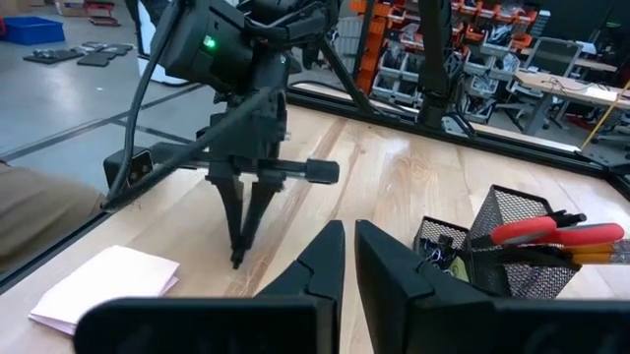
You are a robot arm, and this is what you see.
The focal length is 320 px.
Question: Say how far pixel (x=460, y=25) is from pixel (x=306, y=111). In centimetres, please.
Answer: 170.2 cm.

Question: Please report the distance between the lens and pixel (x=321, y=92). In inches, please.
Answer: 30.6 in.

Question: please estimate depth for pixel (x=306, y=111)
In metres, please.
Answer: 0.706 m.

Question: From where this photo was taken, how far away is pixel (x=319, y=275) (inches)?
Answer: 2.6 in.

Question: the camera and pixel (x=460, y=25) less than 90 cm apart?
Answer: No.

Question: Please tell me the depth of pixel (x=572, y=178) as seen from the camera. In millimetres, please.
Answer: 615 mm.

